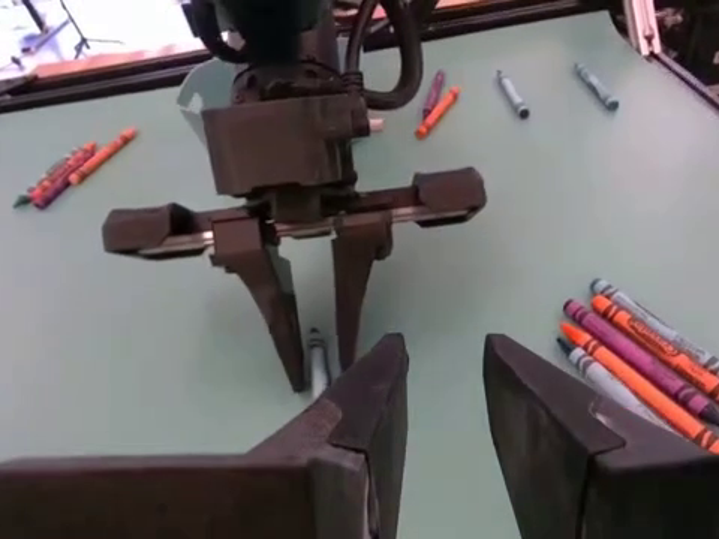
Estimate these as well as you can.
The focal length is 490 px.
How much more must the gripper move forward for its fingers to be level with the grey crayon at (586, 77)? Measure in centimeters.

Still 39.7 cm.

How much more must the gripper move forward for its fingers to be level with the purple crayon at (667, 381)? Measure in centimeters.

Still 10.0 cm.

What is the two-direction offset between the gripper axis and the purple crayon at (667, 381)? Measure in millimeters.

The gripper should go 115 mm to the right and 69 mm down.

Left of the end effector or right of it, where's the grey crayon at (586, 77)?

For the grey crayon at (586, 77), it's right.

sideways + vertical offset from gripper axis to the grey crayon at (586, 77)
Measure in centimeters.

The alignment correction needed for the grey crayon at (586, 77) in the gripper's own frame is 16.5 cm to the right and 7.6 cm up.

